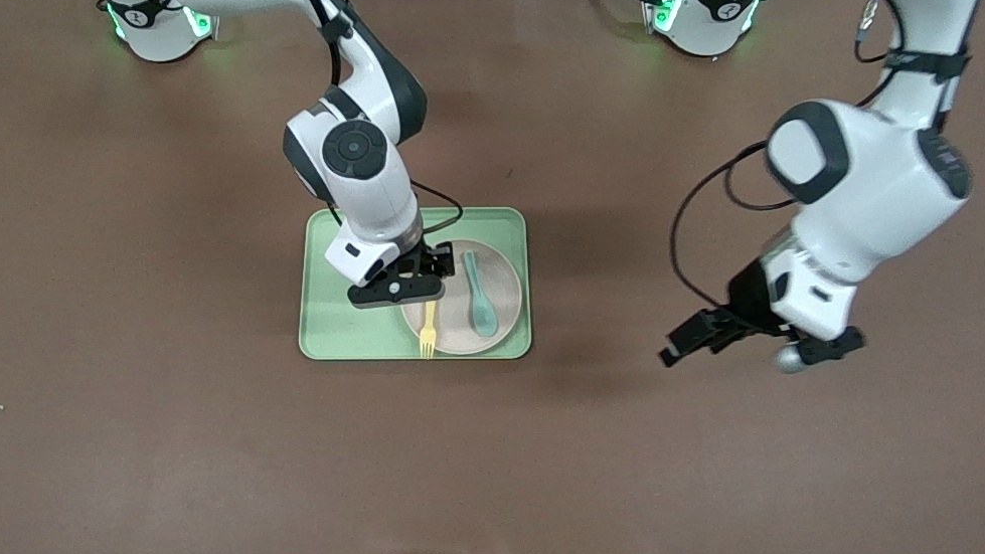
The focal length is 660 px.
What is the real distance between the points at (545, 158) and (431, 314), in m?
0.366
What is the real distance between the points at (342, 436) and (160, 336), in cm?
35.3
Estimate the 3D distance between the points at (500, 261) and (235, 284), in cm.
45.7
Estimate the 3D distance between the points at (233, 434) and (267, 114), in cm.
59.3
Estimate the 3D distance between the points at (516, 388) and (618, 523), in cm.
24.6
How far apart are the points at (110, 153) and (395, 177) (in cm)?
77.9
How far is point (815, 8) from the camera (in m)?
1.323
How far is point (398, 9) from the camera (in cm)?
133.0
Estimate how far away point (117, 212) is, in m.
1.197
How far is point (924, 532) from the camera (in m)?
0.977
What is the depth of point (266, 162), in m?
1.225
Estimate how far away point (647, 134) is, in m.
1.226
